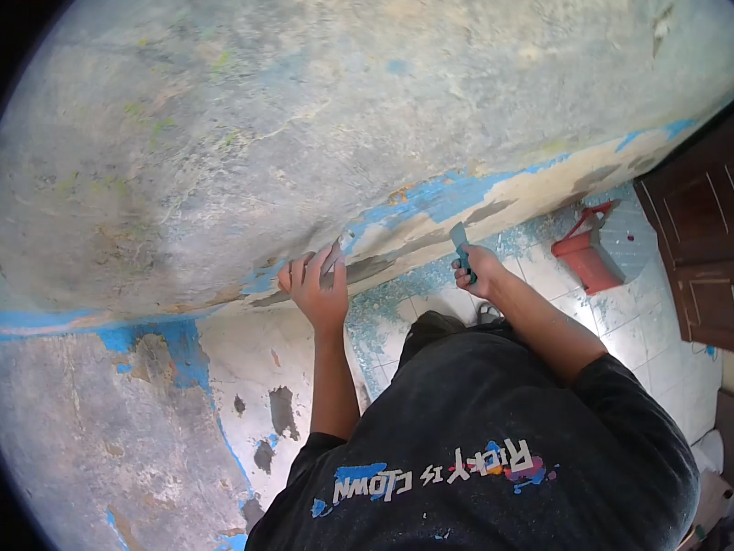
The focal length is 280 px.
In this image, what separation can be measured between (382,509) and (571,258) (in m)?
1.400

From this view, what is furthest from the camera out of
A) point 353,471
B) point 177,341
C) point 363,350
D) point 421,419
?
point 363,350

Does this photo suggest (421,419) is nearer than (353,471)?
No

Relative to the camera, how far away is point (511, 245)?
1.332 meters

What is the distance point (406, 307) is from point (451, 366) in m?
1.215

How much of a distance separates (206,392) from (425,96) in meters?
0.883

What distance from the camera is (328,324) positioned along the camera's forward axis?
0.445 meters

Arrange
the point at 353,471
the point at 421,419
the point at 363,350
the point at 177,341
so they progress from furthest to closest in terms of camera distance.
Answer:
the point at 363,350 → the point at 177,341 → the point at 421,419 → the point at 353,471

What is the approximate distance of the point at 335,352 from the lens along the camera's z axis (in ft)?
1.479

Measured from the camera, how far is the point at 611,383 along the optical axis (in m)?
0.203

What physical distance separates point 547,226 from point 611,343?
77.8 centimetres

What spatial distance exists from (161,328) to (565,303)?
5.658 feet

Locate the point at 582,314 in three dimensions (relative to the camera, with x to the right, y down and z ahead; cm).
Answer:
(113.9, 20.3, 116.9)

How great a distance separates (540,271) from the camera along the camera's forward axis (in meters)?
1.250

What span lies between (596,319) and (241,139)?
1.657 metres

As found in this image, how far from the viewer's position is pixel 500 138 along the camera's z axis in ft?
1.219

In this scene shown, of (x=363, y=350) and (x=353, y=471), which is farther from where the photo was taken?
(x=363, y=350)

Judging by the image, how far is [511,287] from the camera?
40.4 centimetres

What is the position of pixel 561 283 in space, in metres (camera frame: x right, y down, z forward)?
(1.004, 0.031, 1.214)

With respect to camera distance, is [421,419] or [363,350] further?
[363,350]

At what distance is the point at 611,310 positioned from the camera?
110.0 centimetres

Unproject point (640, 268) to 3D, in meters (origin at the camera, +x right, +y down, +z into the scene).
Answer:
(1.073, -0.040, 0.721)

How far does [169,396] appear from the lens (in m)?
0.584
